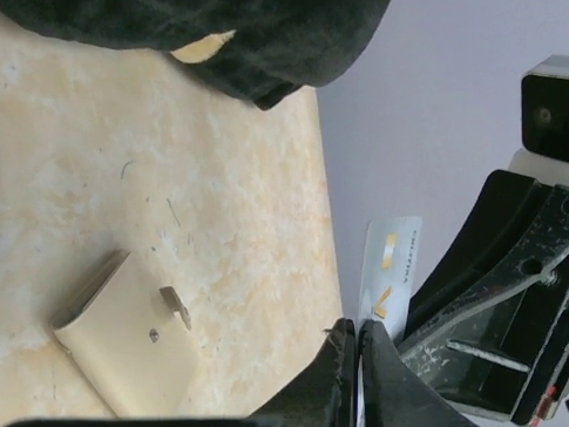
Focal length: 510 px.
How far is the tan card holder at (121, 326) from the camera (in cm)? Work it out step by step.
Actual size ≈ 7.7 cm
Opposite edges: (93, 384), (178, 299)
Apparent size = √((178 − 93)² + (384 − 299)²) = 120 px
Depth = focal length × actual size ÷ apparent size = 510 × 7.7 ÷ 120 = 32.7 cm
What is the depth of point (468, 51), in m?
0.72
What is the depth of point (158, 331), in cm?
33.5
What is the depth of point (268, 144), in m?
0.56
